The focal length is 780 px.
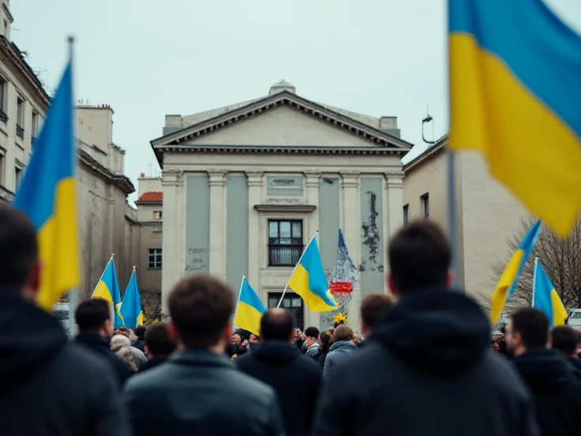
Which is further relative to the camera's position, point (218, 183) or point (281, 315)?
point (218, 183)

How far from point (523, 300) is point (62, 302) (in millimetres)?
21621

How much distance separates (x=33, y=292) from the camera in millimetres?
2749

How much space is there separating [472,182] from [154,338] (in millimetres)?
38481

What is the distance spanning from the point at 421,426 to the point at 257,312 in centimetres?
1277

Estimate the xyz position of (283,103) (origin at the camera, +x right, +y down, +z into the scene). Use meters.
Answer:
(-0.36, -6.06, 41.03)

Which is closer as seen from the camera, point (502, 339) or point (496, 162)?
point (496, 162)

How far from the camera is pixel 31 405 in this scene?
2.49 m

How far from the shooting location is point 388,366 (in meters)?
2.79

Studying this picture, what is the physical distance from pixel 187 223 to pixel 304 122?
8.16 metres

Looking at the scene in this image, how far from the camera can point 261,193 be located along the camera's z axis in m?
40.3

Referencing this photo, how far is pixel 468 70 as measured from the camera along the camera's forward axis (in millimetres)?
4141

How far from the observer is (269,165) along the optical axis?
40555mm

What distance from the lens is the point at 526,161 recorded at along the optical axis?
4.13 m

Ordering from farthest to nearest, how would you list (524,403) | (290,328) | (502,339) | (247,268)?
(247,268) > (502,339) > (290,328) > (524,403)

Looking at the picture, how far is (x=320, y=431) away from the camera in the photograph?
2.83 m

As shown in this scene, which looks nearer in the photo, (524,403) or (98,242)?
(524,403)

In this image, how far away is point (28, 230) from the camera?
2645 millimetres

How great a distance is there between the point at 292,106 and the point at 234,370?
126 ft

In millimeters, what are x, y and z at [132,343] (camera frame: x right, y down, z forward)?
(-2145, 1706, 10514)

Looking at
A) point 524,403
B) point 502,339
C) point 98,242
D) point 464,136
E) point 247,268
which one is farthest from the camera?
point 98,242

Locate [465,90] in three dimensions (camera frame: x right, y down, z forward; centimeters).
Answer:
(91, -66, 405)

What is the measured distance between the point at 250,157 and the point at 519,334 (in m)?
36.3
